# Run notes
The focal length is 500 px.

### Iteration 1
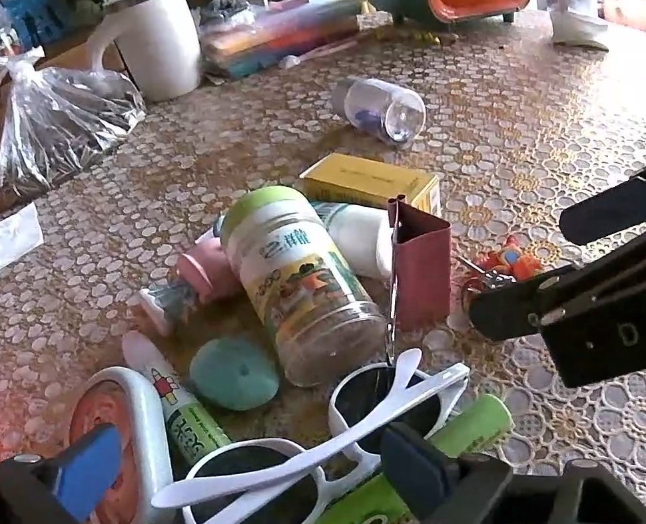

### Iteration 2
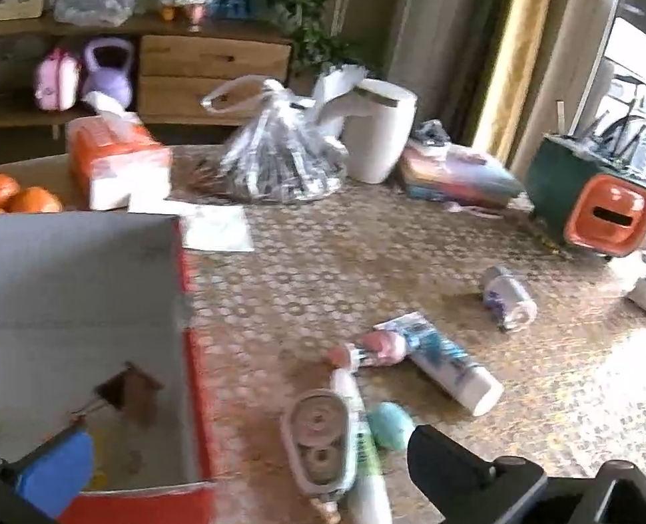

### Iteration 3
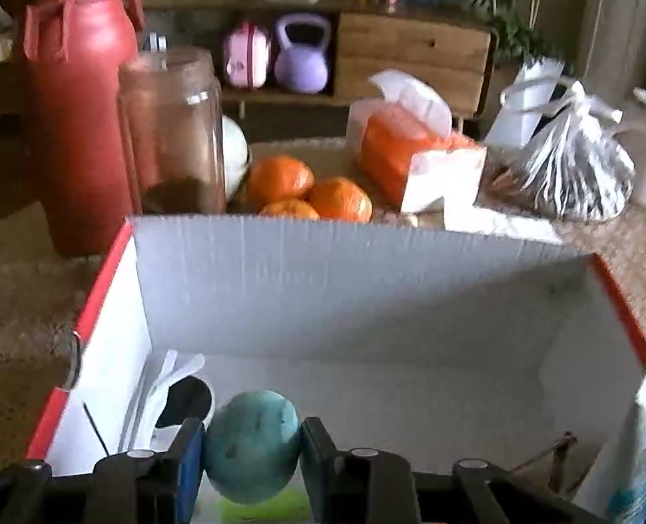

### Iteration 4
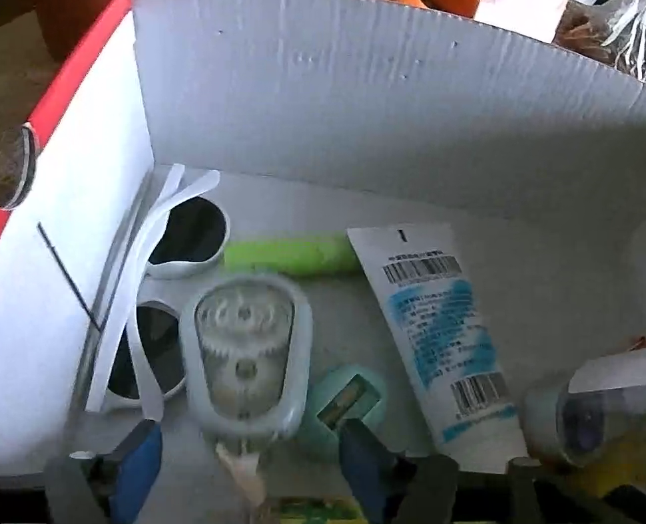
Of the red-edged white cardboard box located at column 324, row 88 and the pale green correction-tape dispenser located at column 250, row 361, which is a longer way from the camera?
Looks like the red-edged white cardboard box.

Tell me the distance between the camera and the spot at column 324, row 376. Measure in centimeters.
18.1 cm from the camera.

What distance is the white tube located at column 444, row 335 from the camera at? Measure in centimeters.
18.8 cm, roughly.

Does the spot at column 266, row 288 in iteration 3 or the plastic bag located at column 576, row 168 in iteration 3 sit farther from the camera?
The more distant is the plastic bag located at column 576, row 168 in iteration 3.

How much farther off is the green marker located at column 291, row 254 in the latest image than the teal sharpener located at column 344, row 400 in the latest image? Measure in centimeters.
Depth difference is 3.8 cm.

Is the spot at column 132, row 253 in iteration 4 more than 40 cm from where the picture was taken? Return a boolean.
false

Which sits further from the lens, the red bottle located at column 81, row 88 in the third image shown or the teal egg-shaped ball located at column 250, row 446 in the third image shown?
The red bottle is more distant.

